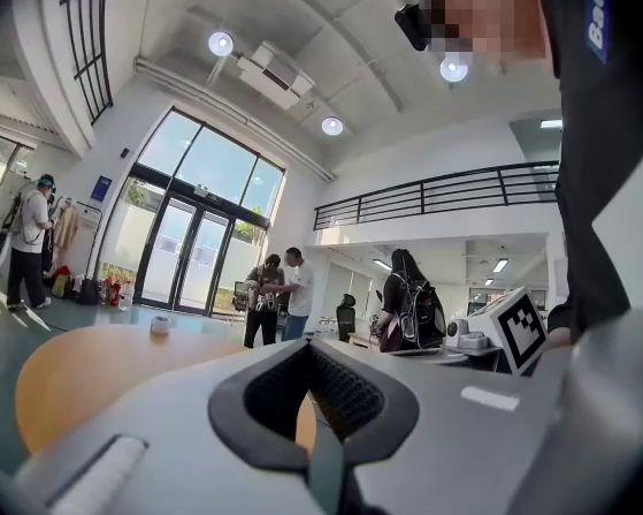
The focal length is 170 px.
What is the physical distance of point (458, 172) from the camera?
8.445 ft

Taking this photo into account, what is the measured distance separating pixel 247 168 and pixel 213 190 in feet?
3.540

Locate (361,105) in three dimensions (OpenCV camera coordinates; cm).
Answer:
(107.2, -377.5, 349.7)

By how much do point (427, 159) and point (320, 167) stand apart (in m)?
2.755

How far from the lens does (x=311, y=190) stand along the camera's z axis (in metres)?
4.858

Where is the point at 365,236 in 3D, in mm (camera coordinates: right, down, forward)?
(923, -435, 3614)

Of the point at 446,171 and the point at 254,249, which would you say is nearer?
the point at 446,171

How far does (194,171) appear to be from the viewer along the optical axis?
2926mm

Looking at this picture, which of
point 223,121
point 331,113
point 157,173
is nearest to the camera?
point 157,173

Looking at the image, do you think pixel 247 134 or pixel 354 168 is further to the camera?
pixel 354 168

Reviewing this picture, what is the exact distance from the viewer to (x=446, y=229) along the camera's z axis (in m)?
2.550

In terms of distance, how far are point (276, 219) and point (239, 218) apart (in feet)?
2.911

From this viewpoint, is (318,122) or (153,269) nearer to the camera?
(153,269)

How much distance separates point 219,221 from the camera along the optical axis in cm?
341.8

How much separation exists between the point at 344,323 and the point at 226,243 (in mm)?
2989

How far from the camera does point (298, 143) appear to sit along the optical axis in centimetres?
429.1

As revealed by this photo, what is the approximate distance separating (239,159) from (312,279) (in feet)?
11.824

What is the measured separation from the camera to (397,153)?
354.4 centimetres

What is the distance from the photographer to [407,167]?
3.313 metres

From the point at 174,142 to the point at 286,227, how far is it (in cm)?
328.1

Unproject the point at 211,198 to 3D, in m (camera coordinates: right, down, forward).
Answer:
(-2.358, -1.280, 3.211)

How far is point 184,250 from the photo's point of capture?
2906mm

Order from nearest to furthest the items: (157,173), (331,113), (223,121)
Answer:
(157,173) < (223,121) < (331,113)
